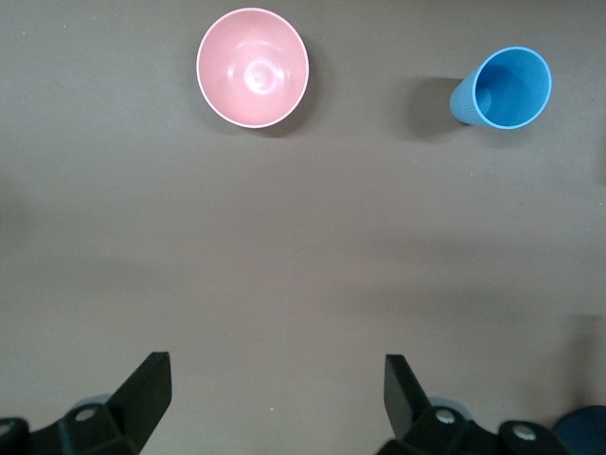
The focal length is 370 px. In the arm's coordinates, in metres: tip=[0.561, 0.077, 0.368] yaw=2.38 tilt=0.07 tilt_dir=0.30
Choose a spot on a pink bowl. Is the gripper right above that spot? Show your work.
Pink bowl: at (253, 65)
Going straight down, the gripper lands at: (304, 224)
Gap right in the image: about -0.064 m
Gap up in the image: about 0.212 m
Image right, in the arm's axes = (cos(yaw), sin(yaw)) = (cos(2.38), sin(2.38)) = (-0.724, 0.690)
Image up, in the arm's axes = (-sin(yaw), cos(yaw)) = (-0.690, -0.724)
Move = gap right * image right + gap up * image up = -0.064 * (-0.724, 0.690) + 0.212 * (-0.690, -0.724) = (-0.100, -0.198) m
Target = tip + move = (0.561, 0.077) + (-0.100, -0.198) = (0.461, -0.121) m
Distance to move = sqrt((-0.100)^2 + (-0.198)^2) = 0.222 m
Lined up (within 0.02 m)? 0.222 >= 0.02, so no
